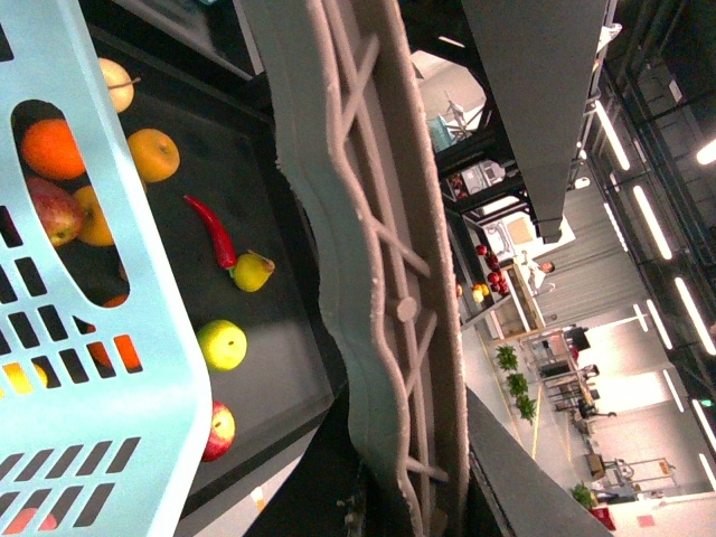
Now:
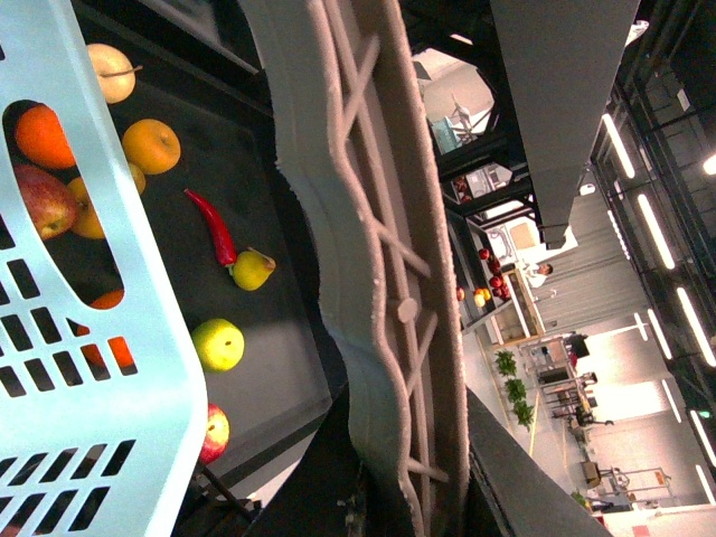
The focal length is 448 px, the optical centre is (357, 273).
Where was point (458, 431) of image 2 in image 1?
on the gripper
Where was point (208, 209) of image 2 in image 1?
[208, 214]
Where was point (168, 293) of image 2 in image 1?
[177, 292]
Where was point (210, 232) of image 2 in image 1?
[211, 236]
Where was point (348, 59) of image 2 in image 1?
on the gripper
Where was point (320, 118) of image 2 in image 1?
on the gripper
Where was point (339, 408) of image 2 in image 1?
on the gripper
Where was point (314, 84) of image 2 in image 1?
on the gripper
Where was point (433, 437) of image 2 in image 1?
on the gripper
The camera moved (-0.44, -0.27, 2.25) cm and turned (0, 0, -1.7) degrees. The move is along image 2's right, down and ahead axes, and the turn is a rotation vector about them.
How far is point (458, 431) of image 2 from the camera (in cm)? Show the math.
Same point in image 1: it moves with the camera, so can't triangulate
Estimated depth ~ 6.6 cm
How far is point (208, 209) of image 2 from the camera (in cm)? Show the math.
Same point in image 1: (208, 214)
Lens distortion: small
With the camera's turn undone = (208, 214) rotated by (0, 0, 1.7) degrees = (210, 210)
Disparity in x = 210 - 208 = 2 px, too small to triangulate
Estimated depth ~ 77.1 cm
